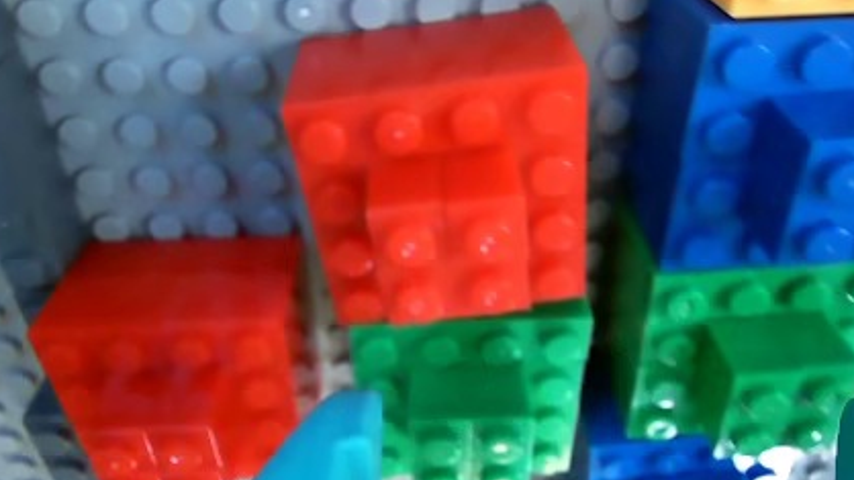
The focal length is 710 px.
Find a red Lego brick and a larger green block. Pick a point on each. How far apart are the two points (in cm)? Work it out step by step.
Red Lego brick: at (440, 135), depth ≈ 7.1 cm
Larger green block: at (748, 358), depth ≈ 8.1 cm
Gap in the image plane ≈ 4.3 cm
Depth gap = 8.1 − 7.1 = 1.0 cm
Straight-line distance = √(gap in the image plane² + depth gap²) = √(4.3² + 1.0²) = 4.4 cm
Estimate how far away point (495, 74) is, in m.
0.069
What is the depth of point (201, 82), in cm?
8.5
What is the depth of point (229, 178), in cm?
9.4
